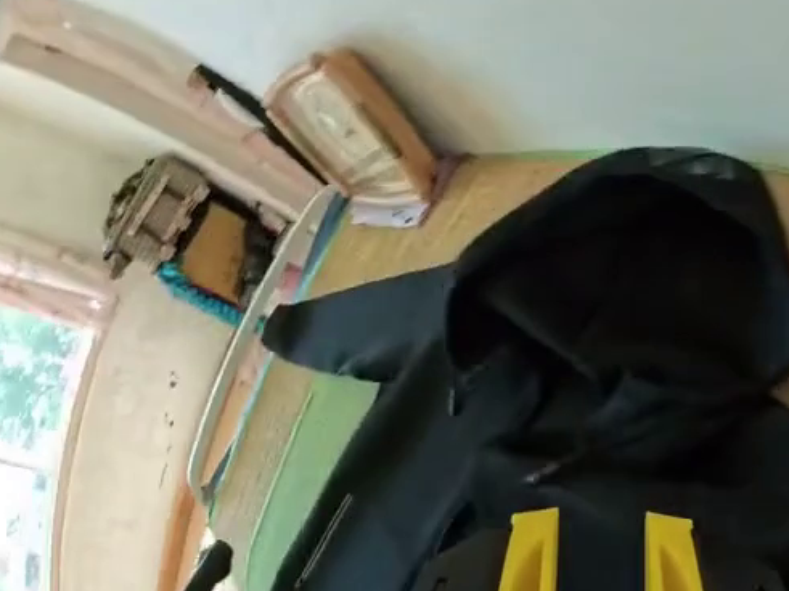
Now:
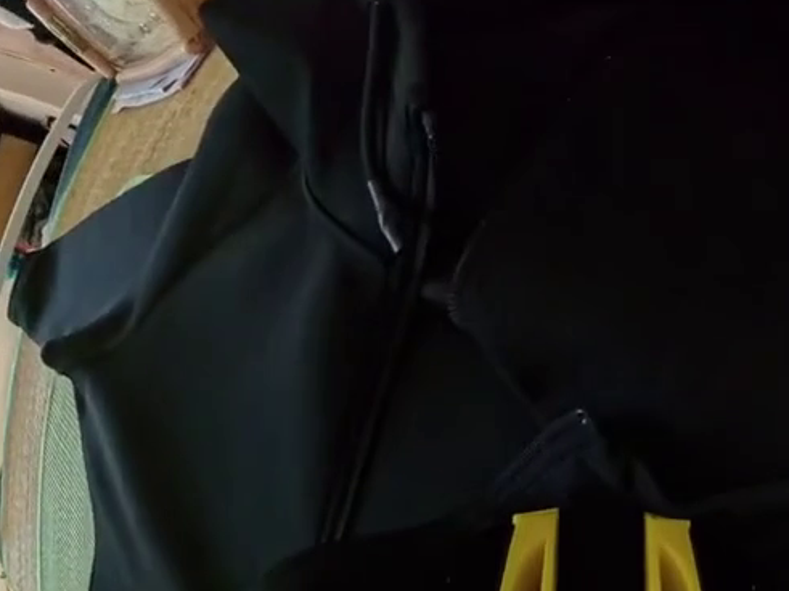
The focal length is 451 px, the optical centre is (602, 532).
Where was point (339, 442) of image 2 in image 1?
[532, 412]
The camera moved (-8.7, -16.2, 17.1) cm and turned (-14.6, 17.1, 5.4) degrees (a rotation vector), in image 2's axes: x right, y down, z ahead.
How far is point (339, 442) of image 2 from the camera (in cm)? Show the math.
Same point in image 1: (532, 412)
Lens distortion: too large to triangulate
Estimated depth ≈ 16.7 cm
